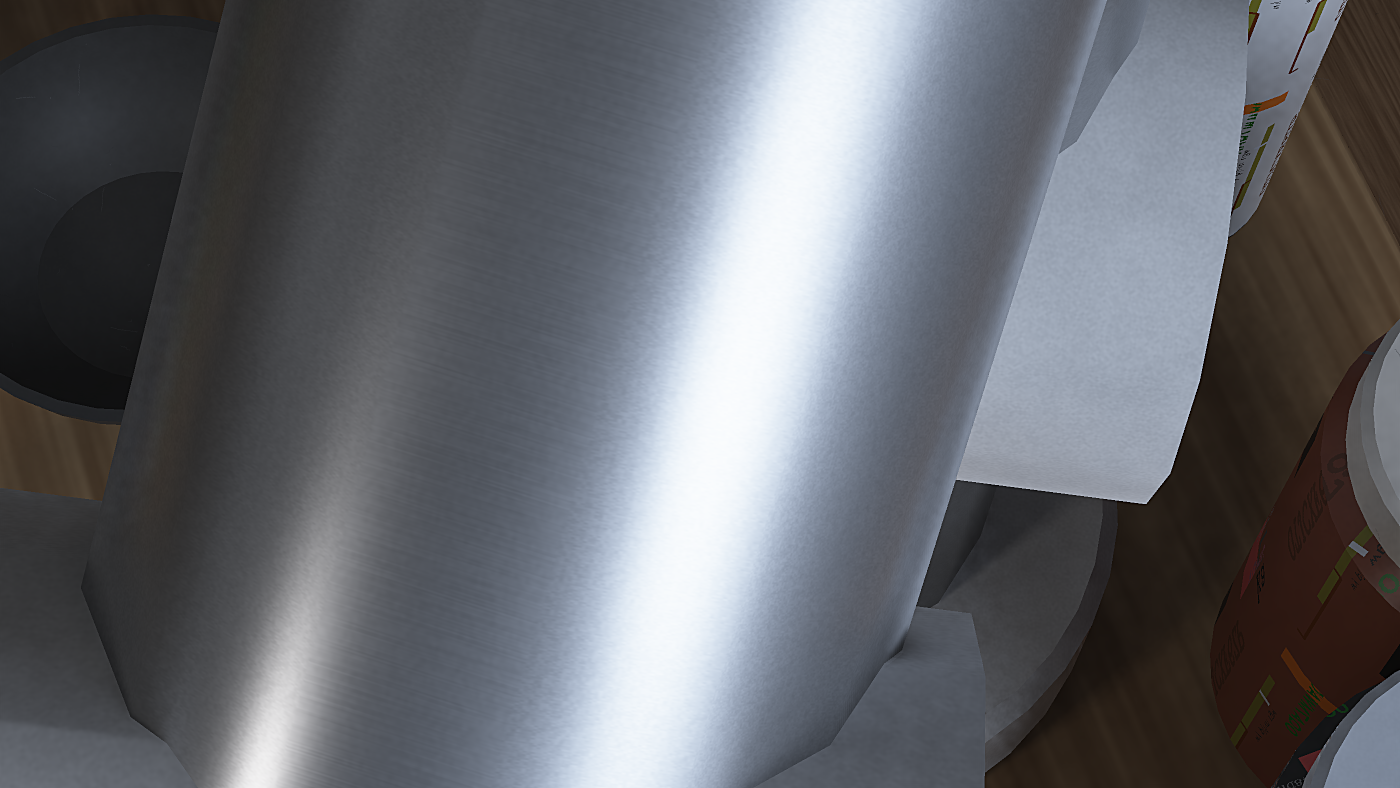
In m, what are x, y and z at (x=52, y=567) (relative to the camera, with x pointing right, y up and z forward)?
(-0.065, -0.017, 0.297)

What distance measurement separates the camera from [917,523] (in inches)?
11.40

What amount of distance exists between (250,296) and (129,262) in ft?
1.439

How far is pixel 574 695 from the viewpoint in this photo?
0.269m

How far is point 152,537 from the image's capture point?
0.282 metres

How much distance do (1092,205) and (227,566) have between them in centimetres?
23.4

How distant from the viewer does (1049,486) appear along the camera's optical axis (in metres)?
0.524

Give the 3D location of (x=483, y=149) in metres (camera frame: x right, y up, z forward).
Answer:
(-0.019, 0.021, 0.258)

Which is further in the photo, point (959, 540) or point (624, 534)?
point (959, 540)

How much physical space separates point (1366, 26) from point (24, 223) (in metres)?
1.106

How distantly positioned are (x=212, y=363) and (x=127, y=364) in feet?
1.382

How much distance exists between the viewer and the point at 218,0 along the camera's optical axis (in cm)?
73.8

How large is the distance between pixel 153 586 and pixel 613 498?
0.156 feet

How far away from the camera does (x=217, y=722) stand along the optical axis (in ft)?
0.903

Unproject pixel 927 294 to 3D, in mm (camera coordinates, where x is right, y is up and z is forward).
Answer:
(21, 9, 273)

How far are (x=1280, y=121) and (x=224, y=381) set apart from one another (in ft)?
1.440

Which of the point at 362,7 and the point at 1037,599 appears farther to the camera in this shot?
the point at 1037,599

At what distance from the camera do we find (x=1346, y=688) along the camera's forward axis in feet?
1.950

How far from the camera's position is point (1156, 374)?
1.594ft

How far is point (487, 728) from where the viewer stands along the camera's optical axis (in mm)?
268

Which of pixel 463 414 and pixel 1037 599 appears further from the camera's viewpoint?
pixel 1037 599
